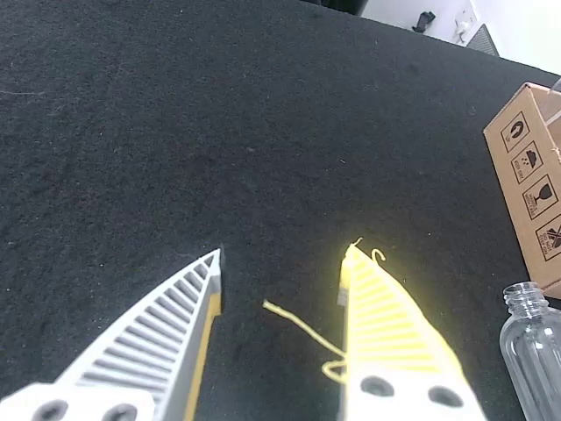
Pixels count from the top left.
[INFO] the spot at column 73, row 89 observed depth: 0.258 meters
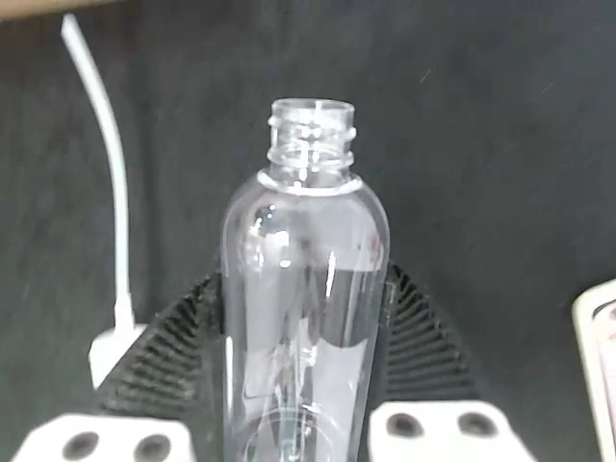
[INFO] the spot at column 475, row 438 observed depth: 0.076 meters
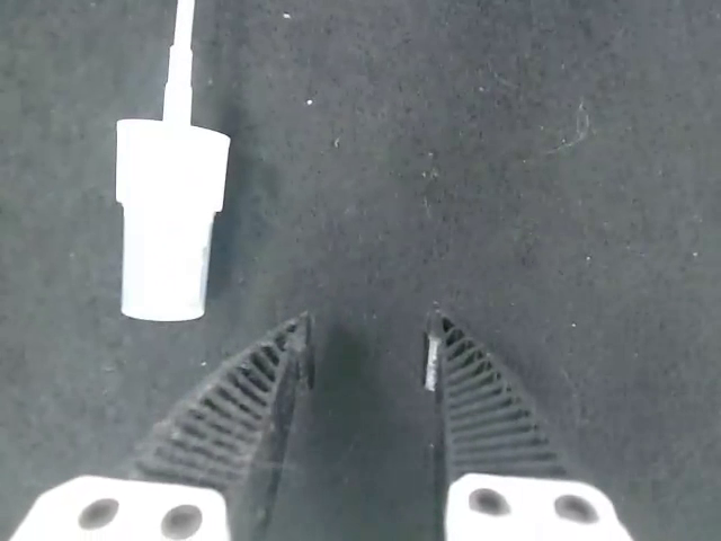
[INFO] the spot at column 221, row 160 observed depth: 0.114 meters
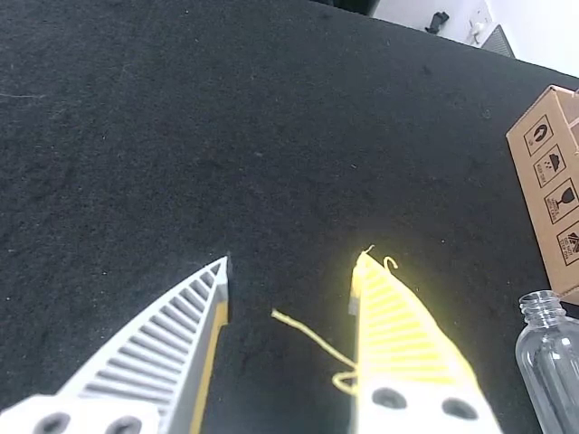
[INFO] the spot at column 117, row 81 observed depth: 0.272 meters
